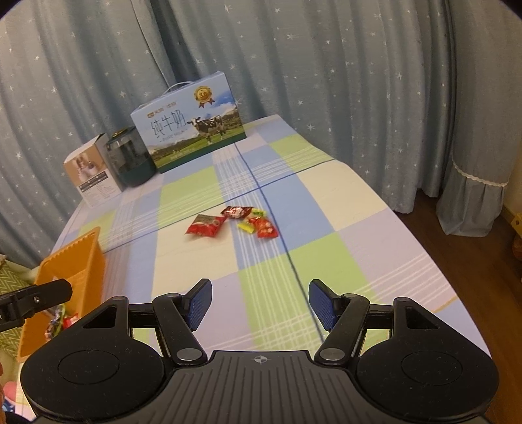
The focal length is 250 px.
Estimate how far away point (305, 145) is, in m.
0.55
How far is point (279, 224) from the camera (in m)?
0.39
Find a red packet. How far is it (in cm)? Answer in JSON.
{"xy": [207, 225], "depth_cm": 39.4}
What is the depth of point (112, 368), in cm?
4.5
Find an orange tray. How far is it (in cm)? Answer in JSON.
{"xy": [78, 262], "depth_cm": 43.2}
